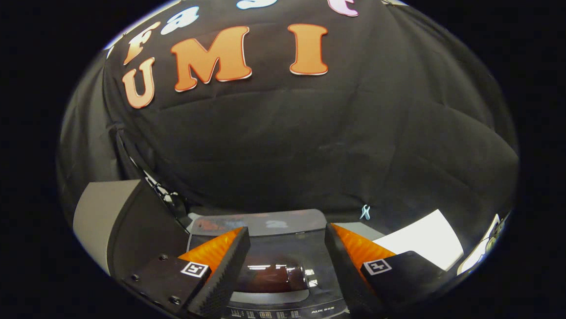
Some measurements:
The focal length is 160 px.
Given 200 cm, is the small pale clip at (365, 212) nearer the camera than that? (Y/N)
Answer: Y
